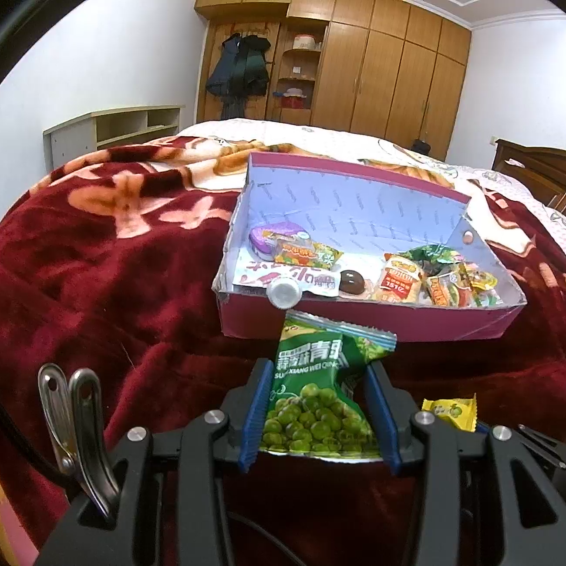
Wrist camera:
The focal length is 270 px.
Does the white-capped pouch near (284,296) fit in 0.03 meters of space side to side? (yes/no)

Yes

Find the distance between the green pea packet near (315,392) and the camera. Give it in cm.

About 9.8 centimeters.

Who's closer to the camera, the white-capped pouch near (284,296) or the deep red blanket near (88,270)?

the white-capped pouch

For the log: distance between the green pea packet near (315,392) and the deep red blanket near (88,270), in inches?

Roughly 8.7 inches.

